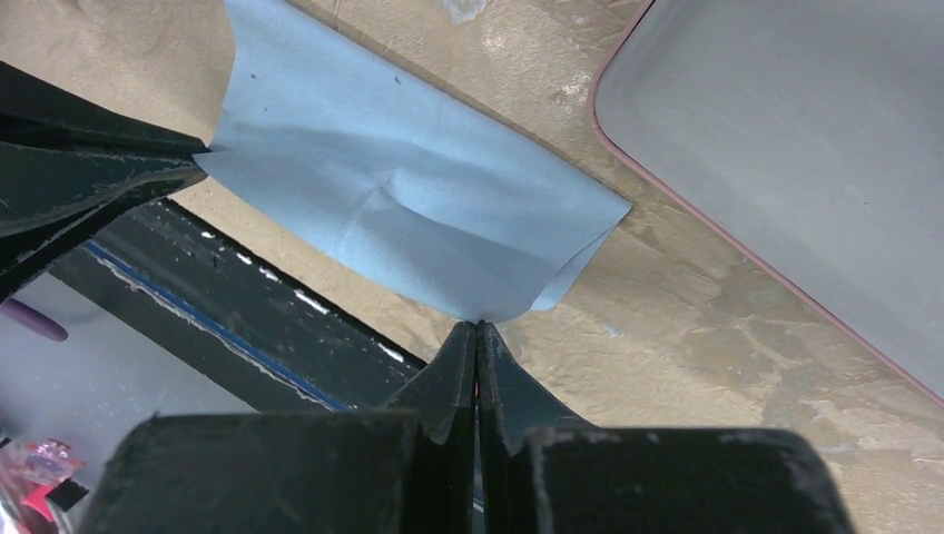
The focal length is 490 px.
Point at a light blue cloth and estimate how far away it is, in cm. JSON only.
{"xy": [424, 195], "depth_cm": 16.2}
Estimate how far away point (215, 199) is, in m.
0.210
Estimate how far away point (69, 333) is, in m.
0.325
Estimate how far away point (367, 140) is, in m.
0.160
